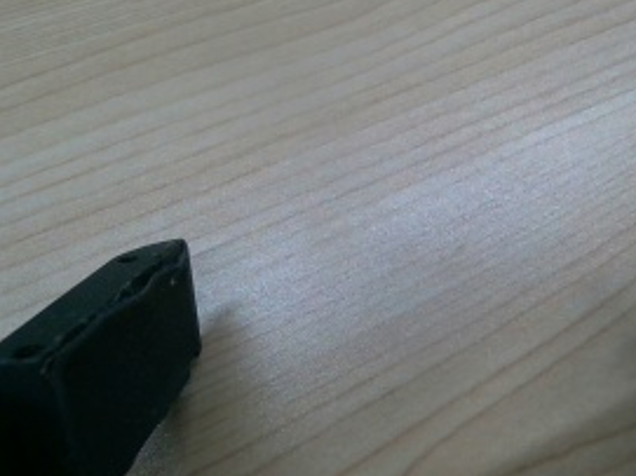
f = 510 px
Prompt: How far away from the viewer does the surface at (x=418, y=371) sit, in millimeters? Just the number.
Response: 96

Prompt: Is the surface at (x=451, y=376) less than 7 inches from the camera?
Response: Yes.

